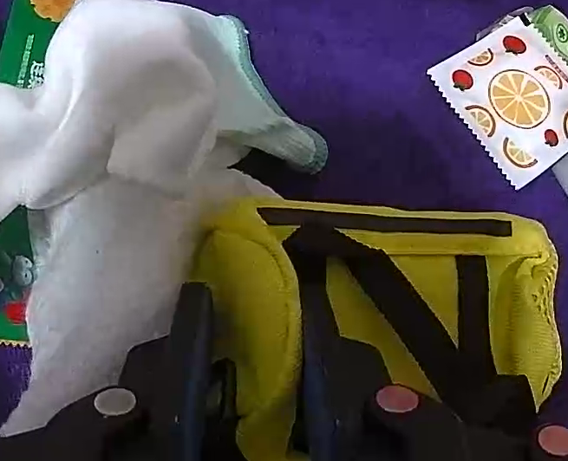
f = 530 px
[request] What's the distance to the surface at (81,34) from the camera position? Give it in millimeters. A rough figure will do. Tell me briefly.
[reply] The distance between the lens and the surface at (81,34) is 100 mm.
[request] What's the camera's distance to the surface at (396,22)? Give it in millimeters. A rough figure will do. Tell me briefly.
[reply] The surface at (396,22) sits 222 mm from the camera.
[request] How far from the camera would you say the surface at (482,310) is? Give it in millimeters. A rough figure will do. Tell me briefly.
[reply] Along the camera's viewing axis, the surface at (482,310) is 140 mm out.
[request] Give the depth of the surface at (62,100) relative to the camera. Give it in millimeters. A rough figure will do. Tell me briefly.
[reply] The surface at (62,100) lies at roughly 99 mm from the camera.
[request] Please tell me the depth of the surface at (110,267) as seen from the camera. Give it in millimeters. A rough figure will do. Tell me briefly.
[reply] In this image, the depth of the surface at (110,267) is roughly 110 mm.
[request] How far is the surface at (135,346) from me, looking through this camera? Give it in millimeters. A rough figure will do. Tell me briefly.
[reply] The estimated depth of the surface at (135,346) from the camera is 108 mm.
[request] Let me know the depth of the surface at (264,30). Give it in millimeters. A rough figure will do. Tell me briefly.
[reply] The z-distance from the camera to the surface at (264,30) is 197 mm.
